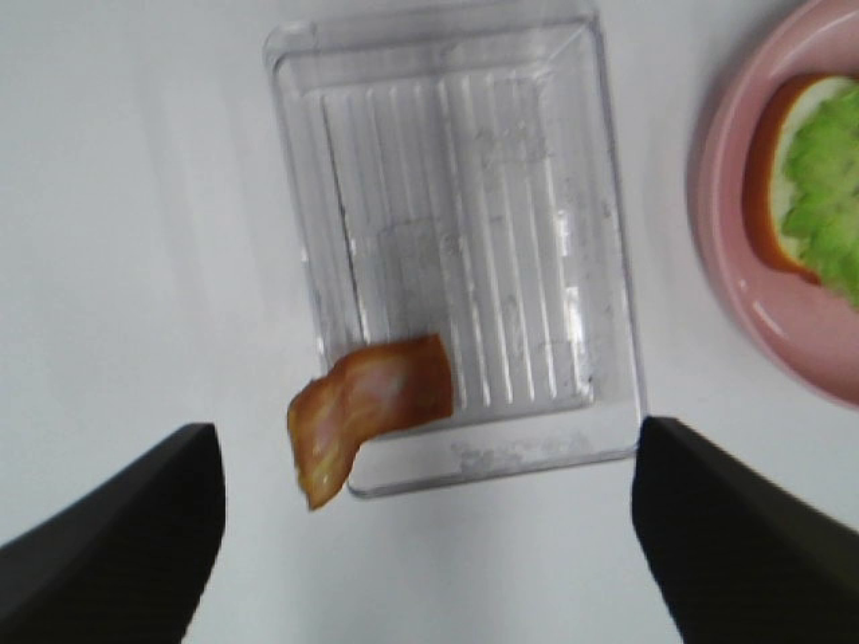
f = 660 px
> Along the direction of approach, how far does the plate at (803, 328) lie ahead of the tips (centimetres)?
20.1 cm
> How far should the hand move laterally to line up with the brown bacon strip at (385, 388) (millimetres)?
Left by 17 mm
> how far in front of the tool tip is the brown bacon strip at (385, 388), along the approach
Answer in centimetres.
17.7 cm
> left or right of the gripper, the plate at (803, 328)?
Right
